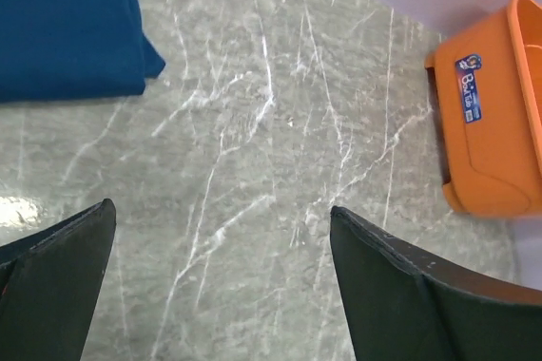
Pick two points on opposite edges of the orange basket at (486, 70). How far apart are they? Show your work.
Actual span: about 33.5 cm
Edges: (483, 20), (483, 216)
Apparent span = 216 - 20 = 196 px
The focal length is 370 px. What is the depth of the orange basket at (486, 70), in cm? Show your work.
Depth = focal length * actual span / apparent span = 370 * 33.5 / 196 = 63.2 cm
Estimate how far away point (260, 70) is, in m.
0.50
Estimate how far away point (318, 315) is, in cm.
46.0
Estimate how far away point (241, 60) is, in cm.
48.5
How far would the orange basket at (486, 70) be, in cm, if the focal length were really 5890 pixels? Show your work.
Depth = focal length * actual span / apparent span = 5890 * 33.5 / 196 = 1006.7 cm
